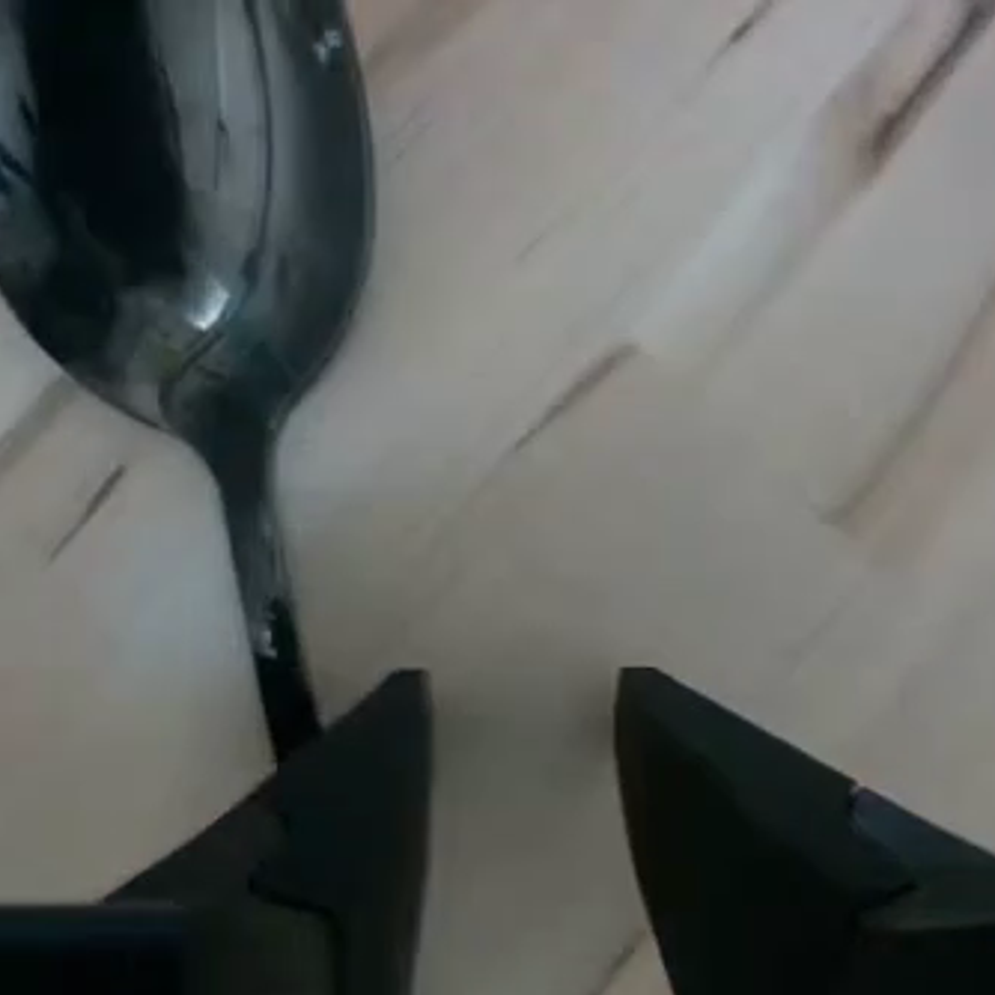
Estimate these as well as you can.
### From the jaws, how far left or right is the spoon near 144,120? Use inches. Format: JSON Count right as positive.
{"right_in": -1.4}

### Work out whether, in its camera frame, the gripper shifts up or down to point straight at the spoon near 144,120. Format: JSON
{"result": "up"}

